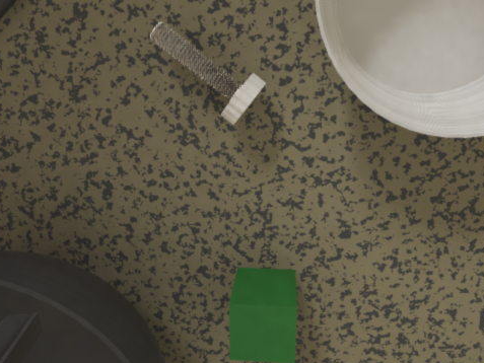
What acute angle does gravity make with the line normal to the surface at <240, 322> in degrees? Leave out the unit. 0
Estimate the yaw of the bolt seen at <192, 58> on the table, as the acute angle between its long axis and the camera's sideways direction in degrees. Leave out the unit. 37
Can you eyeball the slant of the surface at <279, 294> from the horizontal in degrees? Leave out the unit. 90
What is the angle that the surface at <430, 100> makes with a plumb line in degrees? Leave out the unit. 17
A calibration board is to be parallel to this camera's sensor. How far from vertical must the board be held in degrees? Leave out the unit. 70
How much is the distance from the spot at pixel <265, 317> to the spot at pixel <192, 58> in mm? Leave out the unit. 123
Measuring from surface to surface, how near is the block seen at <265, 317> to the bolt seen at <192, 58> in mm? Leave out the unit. 81
